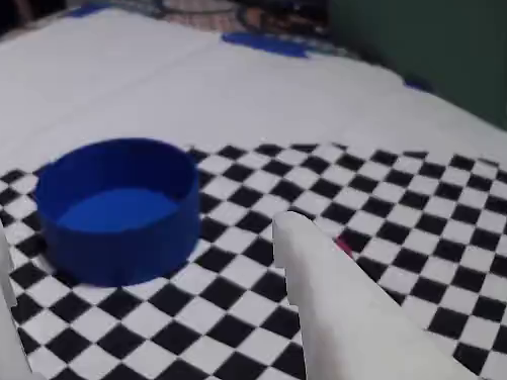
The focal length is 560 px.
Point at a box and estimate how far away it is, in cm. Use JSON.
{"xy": [118, 217], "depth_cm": 35.7}
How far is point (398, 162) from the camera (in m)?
0.404
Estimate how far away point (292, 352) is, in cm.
25.5
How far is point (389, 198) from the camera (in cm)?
36.6
